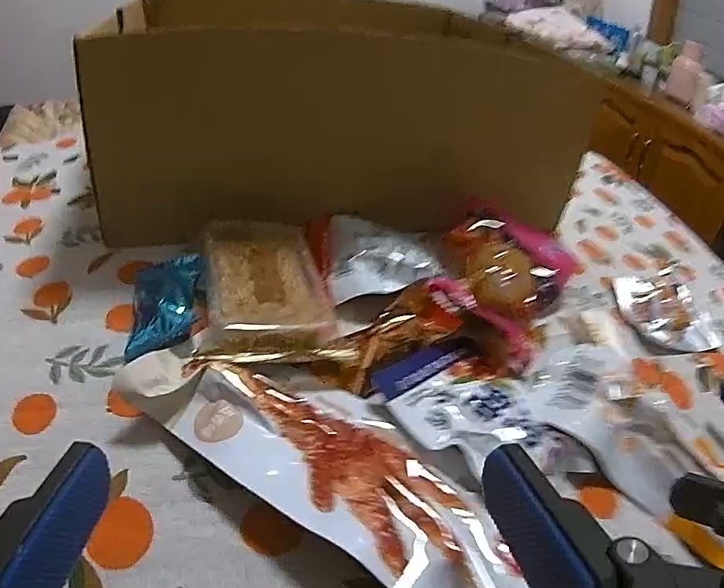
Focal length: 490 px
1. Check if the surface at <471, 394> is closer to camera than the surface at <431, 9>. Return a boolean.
true
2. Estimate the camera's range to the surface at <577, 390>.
0.201 m
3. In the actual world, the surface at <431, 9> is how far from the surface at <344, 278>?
0.338 m
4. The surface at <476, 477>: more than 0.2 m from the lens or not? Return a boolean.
false
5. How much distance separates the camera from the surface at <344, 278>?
0.234 m
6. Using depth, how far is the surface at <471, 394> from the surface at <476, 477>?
0.035 m
